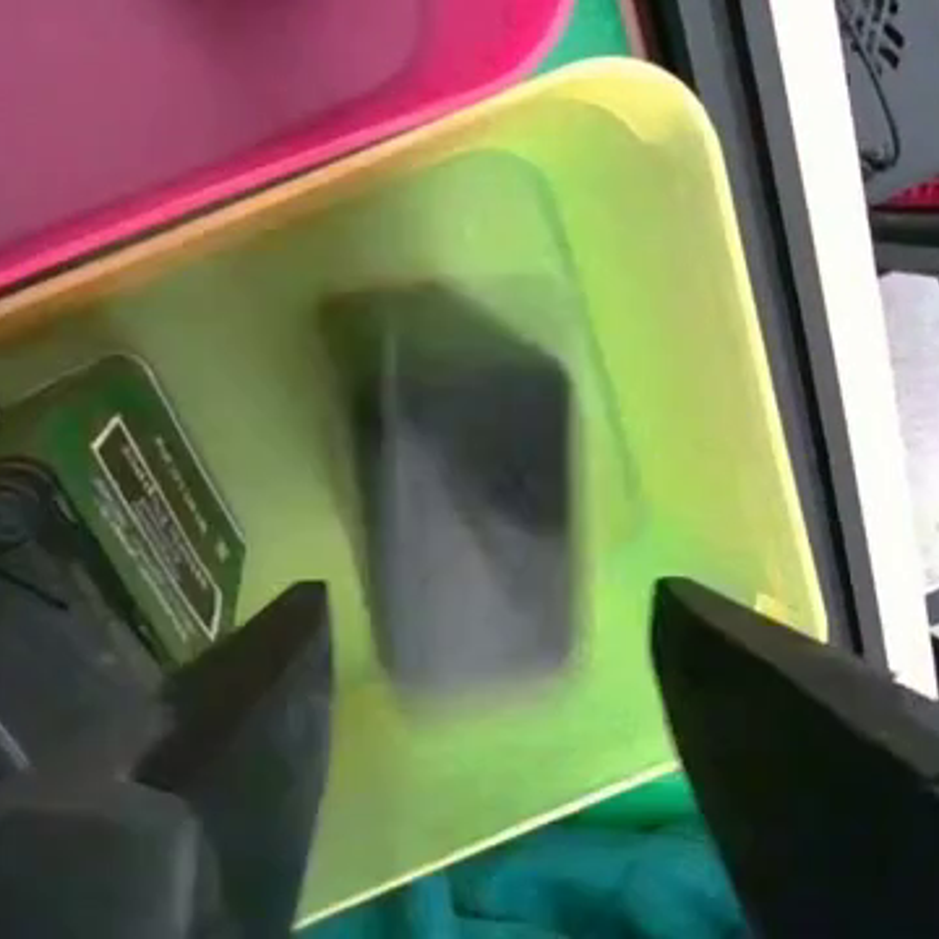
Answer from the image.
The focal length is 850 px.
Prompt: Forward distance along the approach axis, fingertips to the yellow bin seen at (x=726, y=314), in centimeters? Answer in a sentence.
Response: Along the tool axis, the yellow bin seen at (x=726, y=314) sits beyond the tool tip by 5.2 centimeters.

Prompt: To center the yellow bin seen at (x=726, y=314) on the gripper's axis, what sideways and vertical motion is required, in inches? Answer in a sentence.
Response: The alignment correction needed for the yellow bin seen at (x=726, y=314) in the end effector's frame is 1.7 inches to the right and 1.2 inches up.

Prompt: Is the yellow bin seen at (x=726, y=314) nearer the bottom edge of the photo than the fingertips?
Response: No.

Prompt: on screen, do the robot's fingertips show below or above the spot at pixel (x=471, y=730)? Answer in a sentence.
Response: In the image, the robot's fingertips are above the spot at pixel (x=471, y=730).

